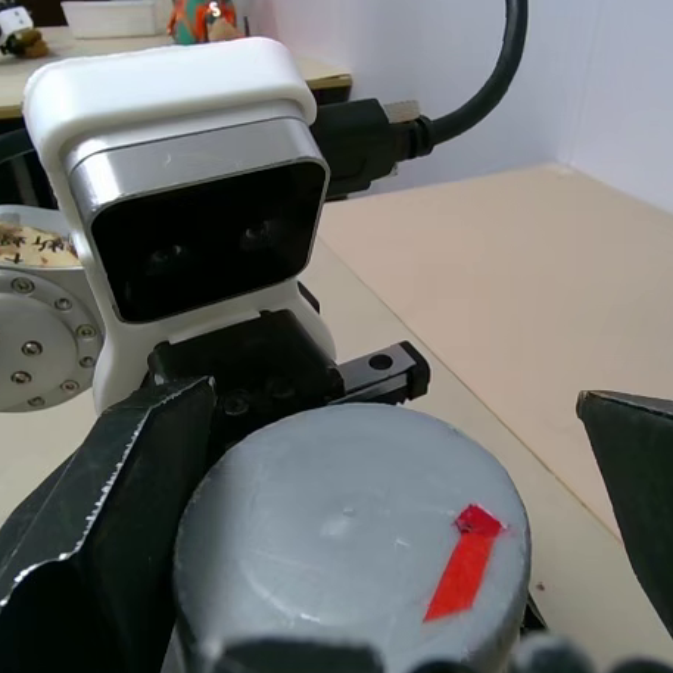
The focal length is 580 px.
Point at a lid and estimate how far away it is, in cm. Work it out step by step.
Position in the image: (346, 547)
Opposite edges: (190, 502), (527, 574)
Size in the image = √((527 - 190)² + (574 - 502)²) = 345 px
Real size ≈ 4.5 cm
Distance from the camera = focal length · real size / size in the image = 580 · 4.5 / 345 = 7.6 cm
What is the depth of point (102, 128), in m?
0.088
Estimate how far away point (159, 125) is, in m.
0.091
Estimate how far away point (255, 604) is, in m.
0.068
